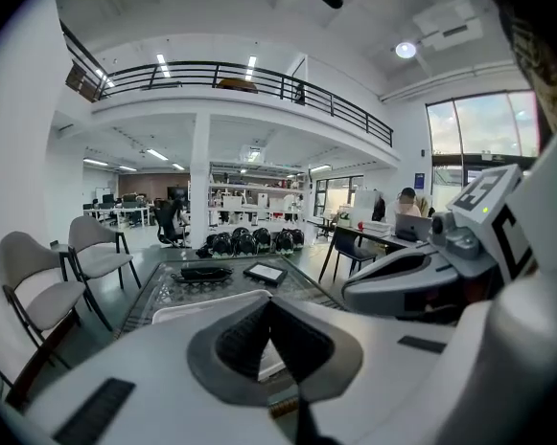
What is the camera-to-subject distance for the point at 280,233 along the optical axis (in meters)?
2.401

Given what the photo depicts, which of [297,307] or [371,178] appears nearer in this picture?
[297,307]

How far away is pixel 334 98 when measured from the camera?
2.765 m

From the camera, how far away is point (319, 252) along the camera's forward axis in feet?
9.541

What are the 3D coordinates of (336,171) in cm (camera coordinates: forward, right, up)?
(568.8, 246.5, 212.9)

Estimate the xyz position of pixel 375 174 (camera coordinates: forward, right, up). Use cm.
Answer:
(433.3, 331.5, 163.3)

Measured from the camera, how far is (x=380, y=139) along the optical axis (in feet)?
11.312

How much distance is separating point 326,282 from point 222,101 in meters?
3.251

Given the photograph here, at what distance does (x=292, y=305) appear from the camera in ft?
0.305

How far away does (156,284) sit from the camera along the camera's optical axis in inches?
14.93

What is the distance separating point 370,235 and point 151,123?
12.973ft

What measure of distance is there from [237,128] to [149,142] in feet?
9.057

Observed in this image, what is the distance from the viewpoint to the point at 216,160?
2.208 metres

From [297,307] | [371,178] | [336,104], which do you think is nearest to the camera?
[297,307]

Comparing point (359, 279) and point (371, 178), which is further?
point (371, 178)

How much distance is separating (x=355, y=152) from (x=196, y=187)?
3760 millimetres

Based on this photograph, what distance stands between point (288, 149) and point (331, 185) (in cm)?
289.1

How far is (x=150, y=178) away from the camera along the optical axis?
4610mm

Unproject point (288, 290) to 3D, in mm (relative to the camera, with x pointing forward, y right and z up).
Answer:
(486, 36, -244)

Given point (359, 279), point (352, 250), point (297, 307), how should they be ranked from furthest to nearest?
point (352, 250)
point (359, 279)
point (297, 307)

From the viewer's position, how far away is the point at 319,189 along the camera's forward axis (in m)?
6.594

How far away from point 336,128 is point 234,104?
209.8 centimetres

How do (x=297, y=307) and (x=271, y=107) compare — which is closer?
(x=297, y=307)
